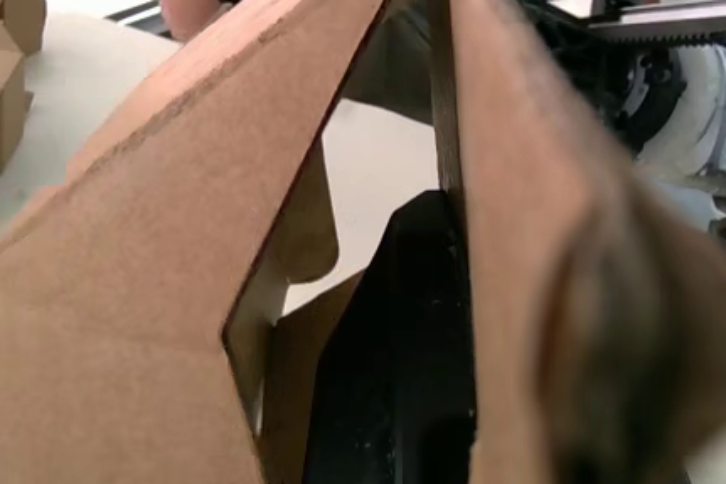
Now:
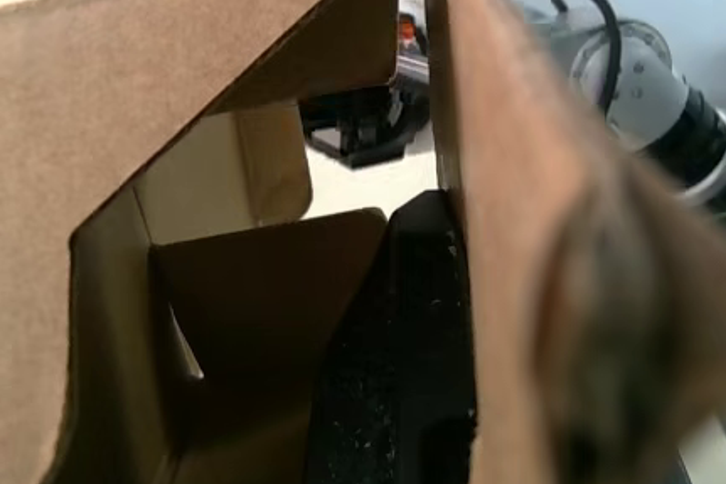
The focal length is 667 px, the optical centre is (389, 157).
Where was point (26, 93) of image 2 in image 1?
moved
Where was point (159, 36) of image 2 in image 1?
moved
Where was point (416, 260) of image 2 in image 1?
on the gripper
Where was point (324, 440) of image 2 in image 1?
on the gripper
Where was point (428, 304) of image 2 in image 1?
on the gripper
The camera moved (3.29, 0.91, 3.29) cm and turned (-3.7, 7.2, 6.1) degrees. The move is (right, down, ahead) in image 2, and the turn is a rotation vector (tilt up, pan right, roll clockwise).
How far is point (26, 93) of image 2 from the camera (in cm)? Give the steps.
Same point in image 1: it moved, so can't triangulate
Depth by eye ≈ 5.1 cm
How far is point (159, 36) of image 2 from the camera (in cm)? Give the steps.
Same point in image 1: it moved, so can't triangulate
Depth by eye ≈ 5.1 cm
